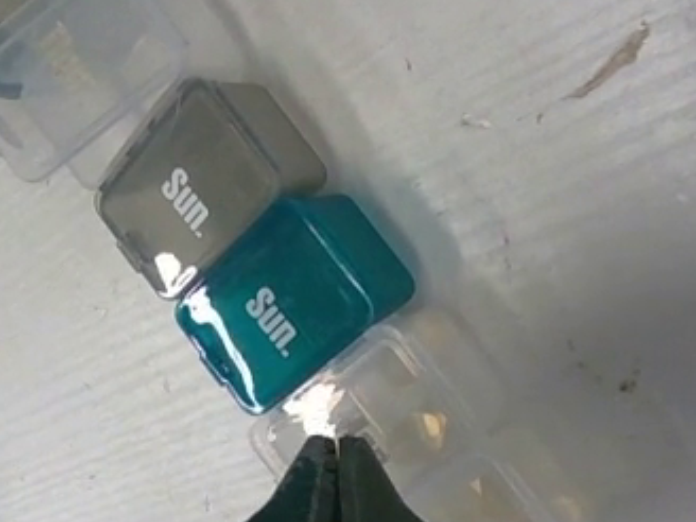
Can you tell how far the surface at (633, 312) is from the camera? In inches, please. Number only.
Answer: 5.8
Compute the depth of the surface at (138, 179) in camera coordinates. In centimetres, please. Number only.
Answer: 16.3
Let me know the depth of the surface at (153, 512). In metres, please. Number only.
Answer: 0.211
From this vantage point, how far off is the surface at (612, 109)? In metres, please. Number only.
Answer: 0.145
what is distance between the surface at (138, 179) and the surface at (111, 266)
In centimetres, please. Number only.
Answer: 4.5
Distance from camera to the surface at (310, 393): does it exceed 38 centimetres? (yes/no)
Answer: no
